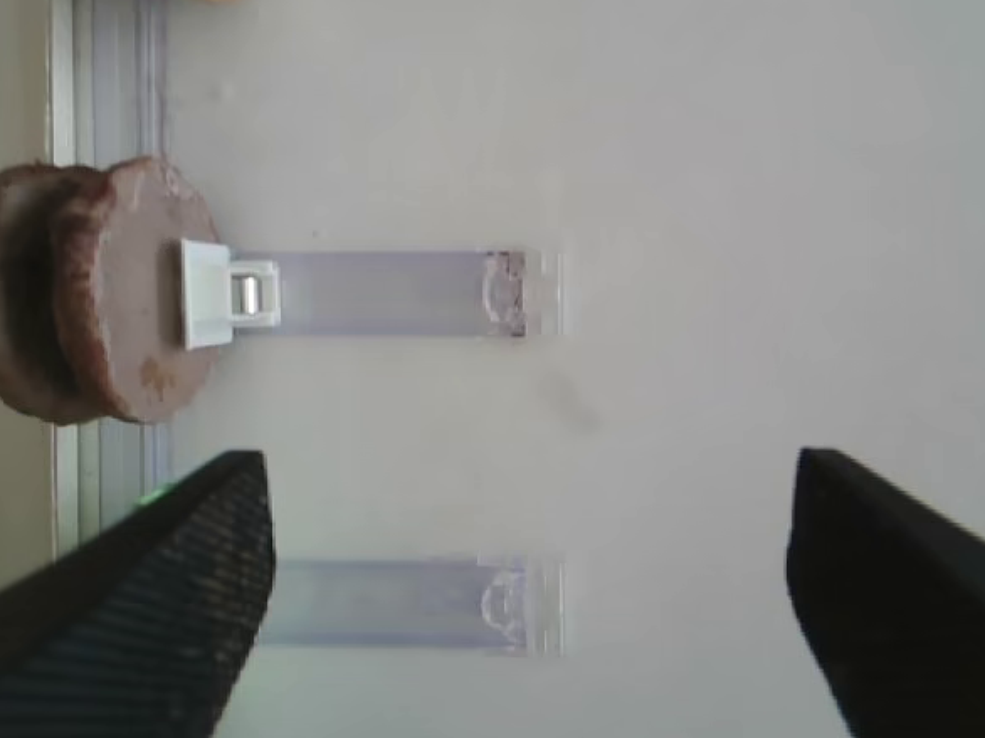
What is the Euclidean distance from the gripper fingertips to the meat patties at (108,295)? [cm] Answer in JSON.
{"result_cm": 18.8}
